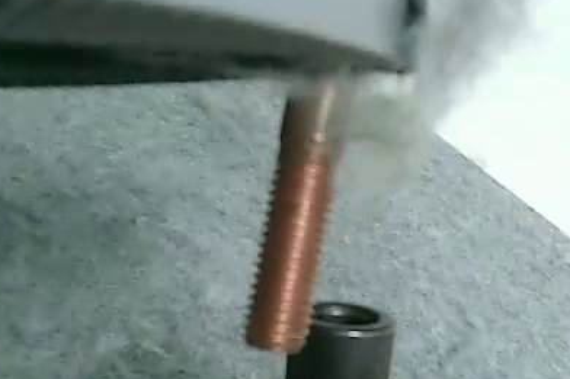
Question: Give an estimate of the overall length of the copper bolt. Measure in centimeters.
Answer: The true length of the copper bolt, not its pixel size, is 4.1 centimeters.

Question: Distance of the copper bolt from the lens? Measure in centimeters.
Answer: The z-distance from the camera to the copper bolt is 9.9 centimeters.

